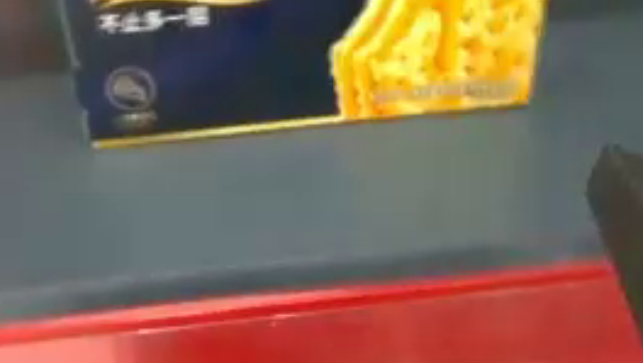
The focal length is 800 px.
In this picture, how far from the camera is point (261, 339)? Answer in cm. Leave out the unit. 23.0
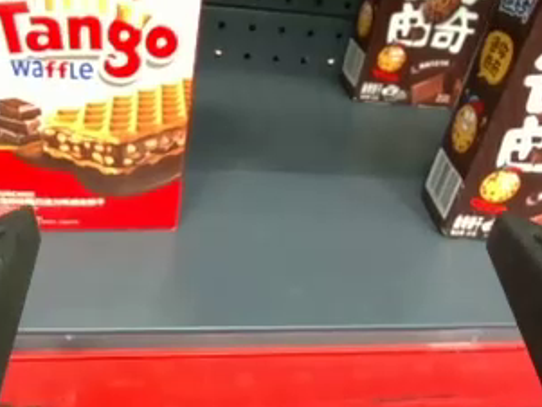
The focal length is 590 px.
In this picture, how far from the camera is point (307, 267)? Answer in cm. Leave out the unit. 31.3
